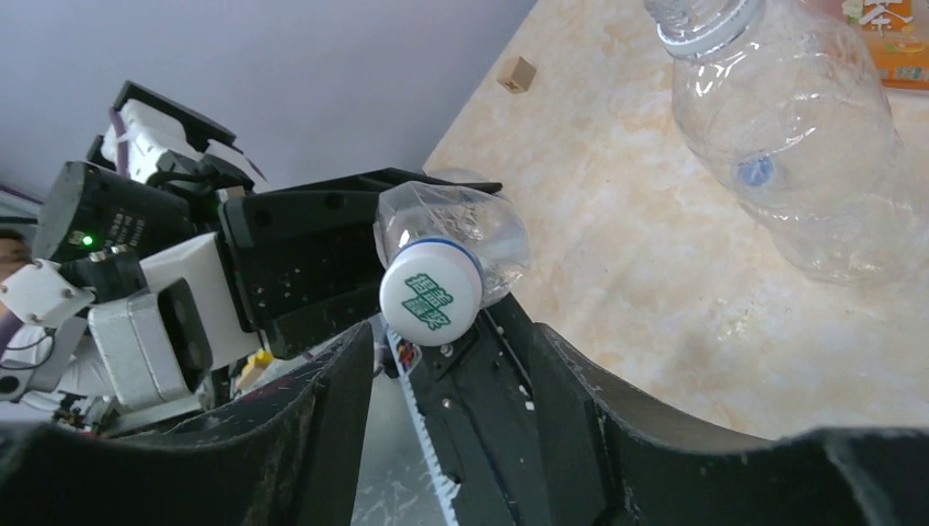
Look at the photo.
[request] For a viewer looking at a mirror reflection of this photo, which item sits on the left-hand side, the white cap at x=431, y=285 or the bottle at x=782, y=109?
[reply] The bottle
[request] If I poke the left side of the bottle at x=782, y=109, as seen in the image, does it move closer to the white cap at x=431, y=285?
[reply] No
